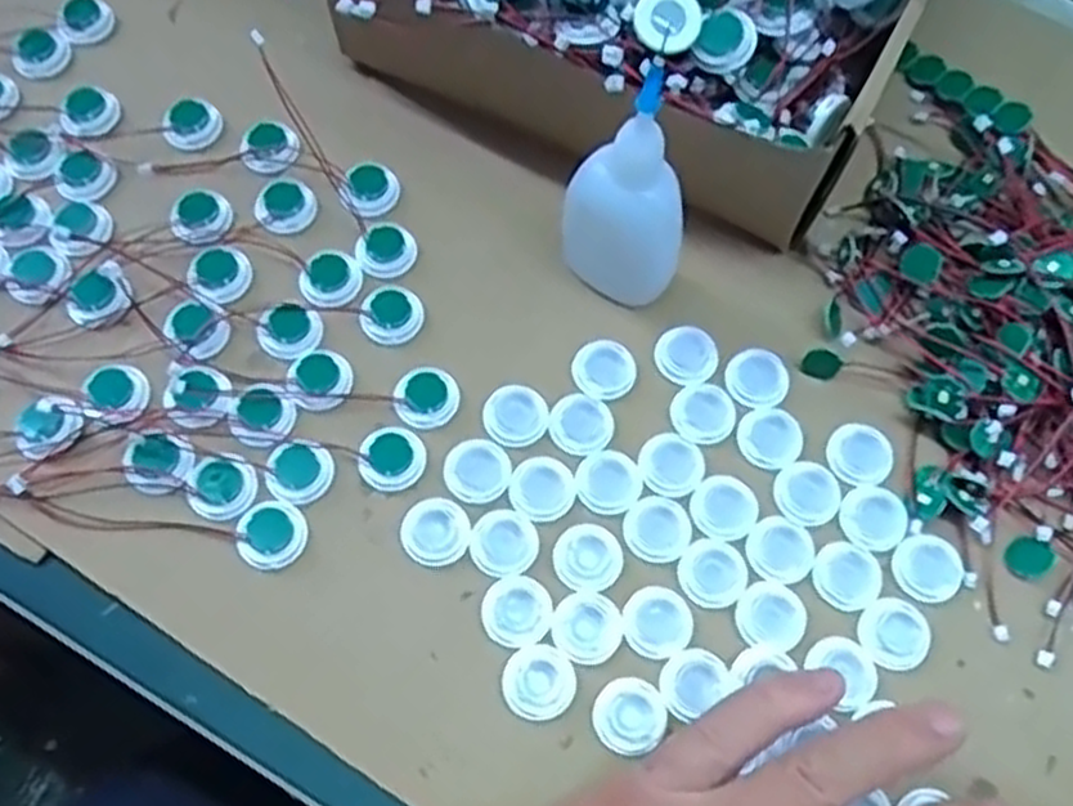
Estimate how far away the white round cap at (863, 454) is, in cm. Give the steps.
Edges: (825, 454), (894, 454)
True span ≈ 2.4 cm
Span in the image = 894 − 825 = 69 px
Focal length ≈ 970 px
Distance from the camera = focal length × true span ÷ span in the image = 970 × 2.4 ÷ 69 = 33.7 cm
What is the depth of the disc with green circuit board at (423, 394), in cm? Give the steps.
Edges: (393, 395), (460, 395)
True span ≈ 2.4 cm
Span in the image = 460 − 393 = 67 px
Distance from the camera = focal length × true span ÷ span in the image = 970 × 2.4 ÷ 67 = 34.7 cm
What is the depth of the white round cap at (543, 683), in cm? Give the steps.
Edges: (538, 644), (538, 722)
True span ≈ 2.5 cm
Span in the image = 722 − 644 = 78 px
Distance from the camera = focal length × true span ÷ span in the image = 970 × 2.5 ÷ 78 = 31.1 cm
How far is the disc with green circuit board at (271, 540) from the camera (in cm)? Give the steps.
Edges: (235, 532), (309, 532)
True span ≈ 2.4 cm
Span in the image = 309 − 235 = 74 px
Distance from the camera = focal length × true span ÷ span in the image = 970 × 2.4 ÷ 74 = 31.5 cm
